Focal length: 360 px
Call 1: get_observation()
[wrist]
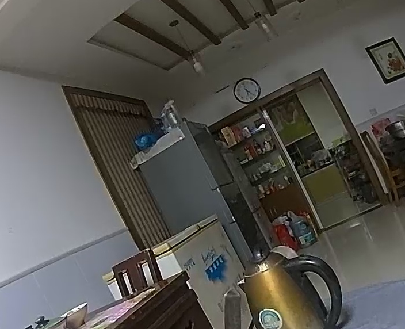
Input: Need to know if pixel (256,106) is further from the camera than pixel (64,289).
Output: Yes.
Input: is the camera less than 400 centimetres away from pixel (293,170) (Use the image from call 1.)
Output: No.
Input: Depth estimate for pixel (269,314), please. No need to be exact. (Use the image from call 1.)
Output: That's 66 centimetres.
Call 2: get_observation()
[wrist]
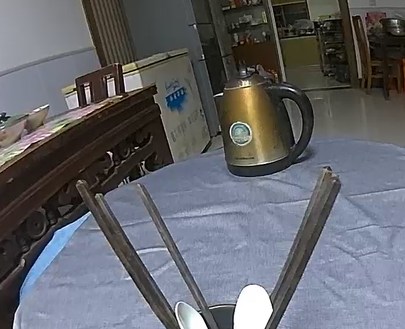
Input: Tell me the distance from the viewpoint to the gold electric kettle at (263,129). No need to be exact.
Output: About 75 centimetres.
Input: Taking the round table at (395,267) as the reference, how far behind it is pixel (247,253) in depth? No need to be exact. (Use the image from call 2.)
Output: It's 11 centimetres deeper.
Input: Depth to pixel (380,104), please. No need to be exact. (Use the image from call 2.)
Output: Estimated at 352 centimetres.
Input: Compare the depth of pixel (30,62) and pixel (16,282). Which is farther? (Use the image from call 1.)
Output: Pixel (30,62) sits farther back.
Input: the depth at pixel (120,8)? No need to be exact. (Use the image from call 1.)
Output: 269 centimetres or so.
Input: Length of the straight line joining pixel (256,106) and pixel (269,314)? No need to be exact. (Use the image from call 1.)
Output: About 451 centimetres.
